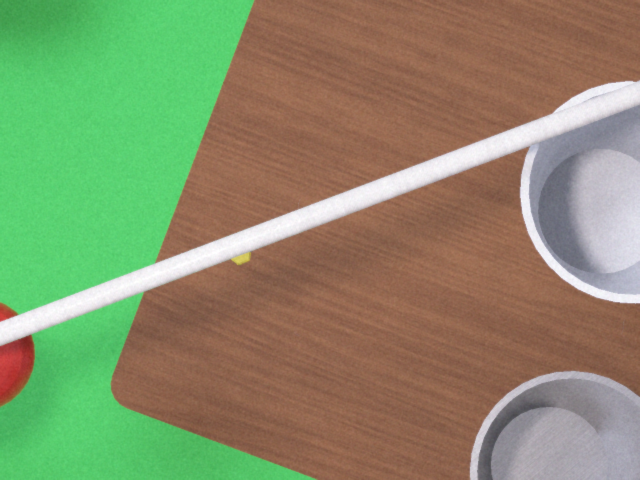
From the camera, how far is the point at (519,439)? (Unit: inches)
35.0 inches
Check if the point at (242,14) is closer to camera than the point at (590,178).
No
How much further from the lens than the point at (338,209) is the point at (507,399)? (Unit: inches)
5.0 inches
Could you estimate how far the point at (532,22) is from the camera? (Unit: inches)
35.8 inches
